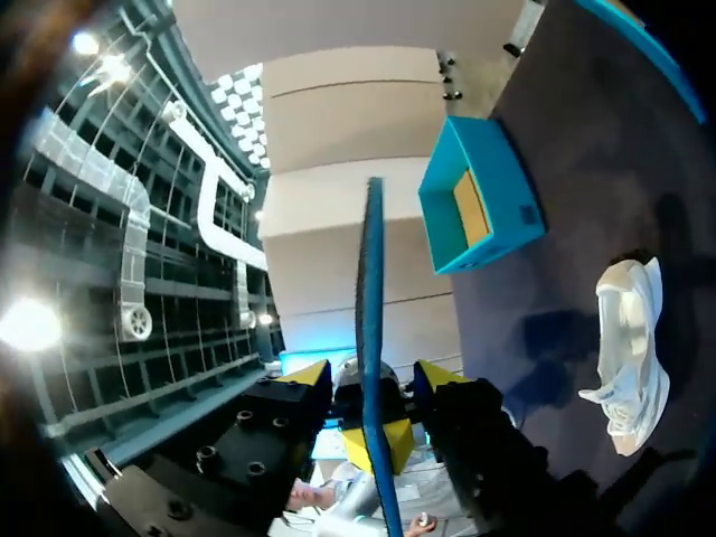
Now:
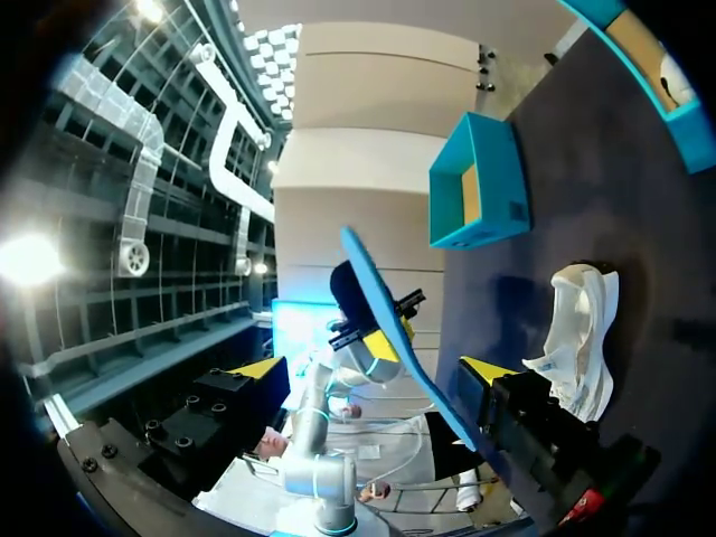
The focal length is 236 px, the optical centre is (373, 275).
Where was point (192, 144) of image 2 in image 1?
[178, 204]
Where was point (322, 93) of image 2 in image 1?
[295, 133]
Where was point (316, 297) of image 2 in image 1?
[322, 343]
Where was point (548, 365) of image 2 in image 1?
[612, 391]
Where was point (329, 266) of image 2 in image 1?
[330, 309]
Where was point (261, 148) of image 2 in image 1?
[246, 200]
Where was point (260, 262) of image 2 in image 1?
[263, 313]
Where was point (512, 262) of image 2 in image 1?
[531, 273]
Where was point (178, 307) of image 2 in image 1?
[188, 366]
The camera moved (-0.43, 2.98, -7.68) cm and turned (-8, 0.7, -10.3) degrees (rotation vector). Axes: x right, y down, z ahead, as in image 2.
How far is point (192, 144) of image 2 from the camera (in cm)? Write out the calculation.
Same point in image 1: (178, 204)
Lens distortion: too large to triangulate
Depth ≈ 352.9 cm
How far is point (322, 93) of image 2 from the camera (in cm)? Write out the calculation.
Same point in image 1: (295, 133)
Lens distortion: too large to triangulate
Depth ≈ 165.1 cm
